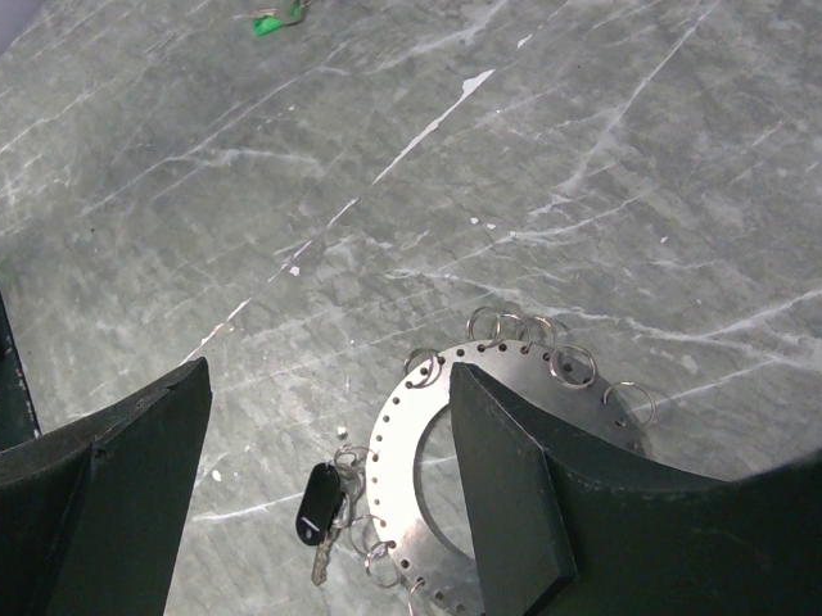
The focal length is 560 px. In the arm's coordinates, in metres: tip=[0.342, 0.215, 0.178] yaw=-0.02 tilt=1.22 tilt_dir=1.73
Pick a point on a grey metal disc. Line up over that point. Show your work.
Grey metal disc: at (430, 561)
Where the gripper would land: (485, 428)
Offset right in the picture ≈ -0.033 m
Offset up in the picture ≈ -0.066 m
Picture right, in the arm's axes = (cos(yaw), sin(yaw)) = (cos(-0.02), sin(-0.02)) = (1.000, -0.020)
Picture up, in the arm's axes = (-sin(yaw), cos(yaw)) = (0.020, 1.000)
Move = offset right · picture right + offset up · picture up = -0.033 · (1.000, -0.020) + (-0.066) · (0.020, 1.000) = (-0.034, -0.065) m
Target = tip + move = (0.342, 0.215) + (-0.034, -0.065) = (0.308, 0.150) m
Distance to move = √((-0.034)² + (-0.065)²) = 0.073 m
Lined up to begin with (within 0.02 m)? 0.073 ≥ 0.02, so no
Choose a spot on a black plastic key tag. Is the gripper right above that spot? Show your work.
Black plastic key tag: at (324, 494)
Where the gripper would land: (485, 428)
Offset right in the picture ≈ -0.092 m
Offset up in the picture ≈ -0.034 m
Picture right, in the arm's axes = (cos(yaw), sin(yaw)) = (cos(-0.02), sin(-0.02)) = (1.000, -0.020)
Picture up, in the arm's axes = (-sin(yaw), cos(yaw)) = (0.020, 1.000)
Move = offset right · picture right + offset up · picture up = -0.092 · (1.000, -0.020) + (-0.034) · (0.020, 1.000) = (-0.093, -0.032) m
Target = tip + move = (0.342, 0.215) + (-0.093, -0.032) = (0.249, 0.183) m
Distance to move = √((-0.093)² + (-0.032)²) = 0.098 m
Lined up (within 0.02 m)? 0.098 ≥ 0.02, so no
